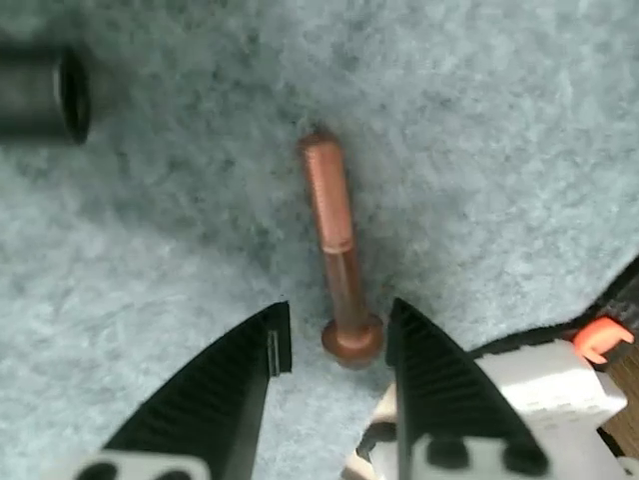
estimated depth of point 163,232: 11.0 centimeters
estimated depth of point 111,94: 8.5 centimeters
estimated depth of point 128,228: 10.7 centimeters
estimated depth of point 494,211: 13.0 centimeters
estimated depth of point 540,286: 15.7 centimeters
estimated depth of point 222,308: 13.6 centimeters
point 445,181 z-depth: 11.8 centimeters
point 222,308 → point 494,211 length: 8.4 centimeters
